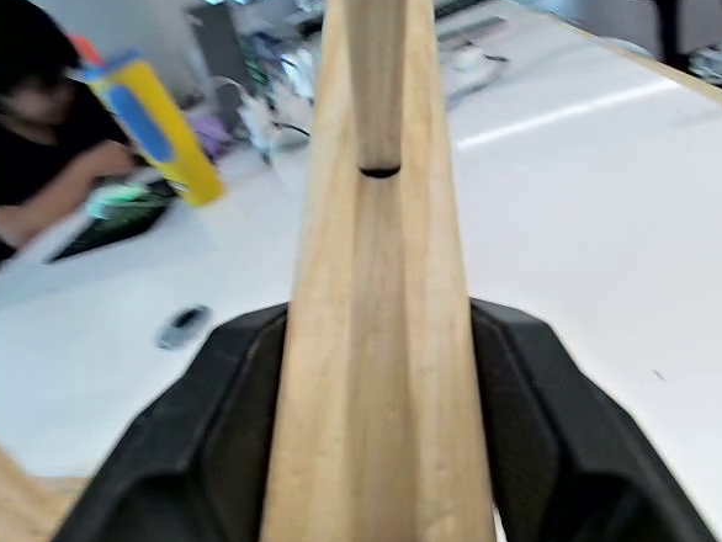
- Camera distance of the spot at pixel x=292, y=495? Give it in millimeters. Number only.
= 65
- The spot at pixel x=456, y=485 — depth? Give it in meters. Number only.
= 0.065
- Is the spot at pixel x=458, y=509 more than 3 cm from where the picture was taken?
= Yep.
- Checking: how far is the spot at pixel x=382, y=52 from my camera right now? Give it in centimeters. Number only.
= 7.4
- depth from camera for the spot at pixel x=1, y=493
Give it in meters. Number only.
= 0.154
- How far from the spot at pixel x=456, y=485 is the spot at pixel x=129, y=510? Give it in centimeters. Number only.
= 5.1
